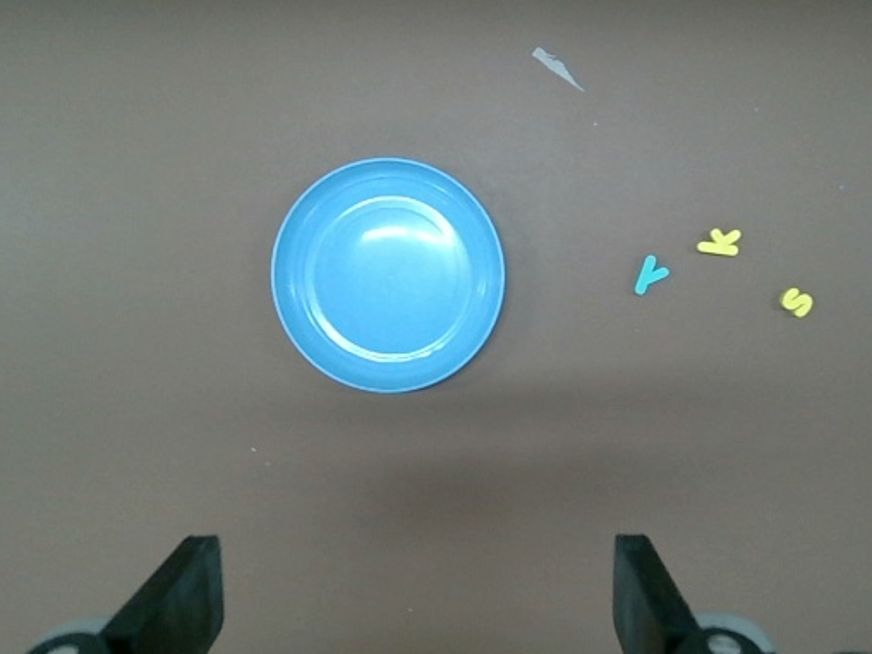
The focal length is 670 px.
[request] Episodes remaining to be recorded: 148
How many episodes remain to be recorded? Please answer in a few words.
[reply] 148 episodes
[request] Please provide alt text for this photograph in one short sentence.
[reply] A blue plate and three small colorful letters rest on a brown surface before a pair of dark gripper fingers.
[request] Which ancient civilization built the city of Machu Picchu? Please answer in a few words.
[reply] The Inca civilization
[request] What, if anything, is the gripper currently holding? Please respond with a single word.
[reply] Nothing
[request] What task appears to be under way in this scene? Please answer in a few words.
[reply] Possibly placing letters onto a plate
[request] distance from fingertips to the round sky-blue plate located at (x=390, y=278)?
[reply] 0.42 m.
